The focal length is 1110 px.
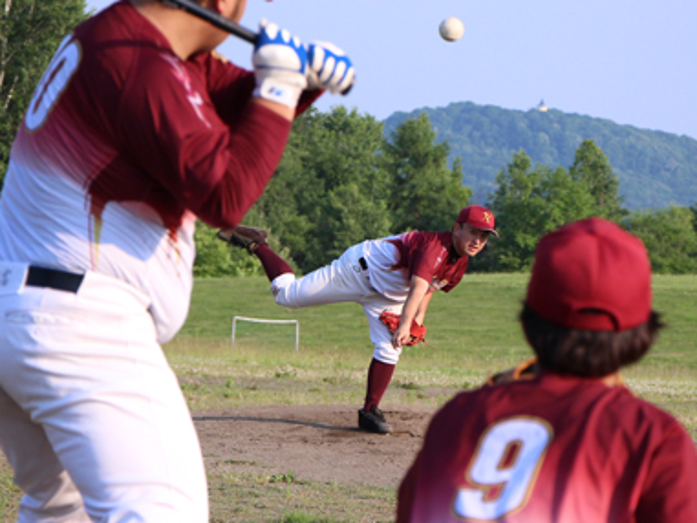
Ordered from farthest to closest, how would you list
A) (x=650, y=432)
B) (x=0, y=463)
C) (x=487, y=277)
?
(x=487, y=277)
(x=0, y=463)
(x=650, y=432)

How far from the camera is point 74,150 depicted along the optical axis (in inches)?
113

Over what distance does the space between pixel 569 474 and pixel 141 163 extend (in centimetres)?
129

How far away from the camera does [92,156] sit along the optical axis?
2.84 m

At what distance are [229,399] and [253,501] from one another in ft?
22.5

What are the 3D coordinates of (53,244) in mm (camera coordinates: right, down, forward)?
(-747, -44, 2844)

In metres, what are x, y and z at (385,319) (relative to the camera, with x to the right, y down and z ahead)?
(0.37, 0.58, 11.30)

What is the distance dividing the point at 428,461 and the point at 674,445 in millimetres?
505

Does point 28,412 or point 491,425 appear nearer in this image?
point 491,425

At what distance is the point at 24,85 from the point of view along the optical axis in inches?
1902

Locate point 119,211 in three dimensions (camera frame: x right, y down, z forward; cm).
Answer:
(-59, -13, 287)

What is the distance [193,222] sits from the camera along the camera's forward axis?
320 centimetres

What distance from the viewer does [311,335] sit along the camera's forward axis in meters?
39.0

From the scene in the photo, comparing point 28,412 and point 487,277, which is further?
point 487,277

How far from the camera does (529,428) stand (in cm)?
221

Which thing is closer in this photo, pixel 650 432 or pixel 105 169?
pixel 650 432

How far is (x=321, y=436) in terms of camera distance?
10878mm

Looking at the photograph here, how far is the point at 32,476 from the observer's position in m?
3.08

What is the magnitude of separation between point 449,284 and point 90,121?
8274mm

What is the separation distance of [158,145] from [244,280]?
50849mm

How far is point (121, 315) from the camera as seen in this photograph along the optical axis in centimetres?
283

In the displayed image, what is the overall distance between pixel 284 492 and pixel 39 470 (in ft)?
16.5

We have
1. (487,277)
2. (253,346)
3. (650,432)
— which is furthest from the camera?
(487,277)
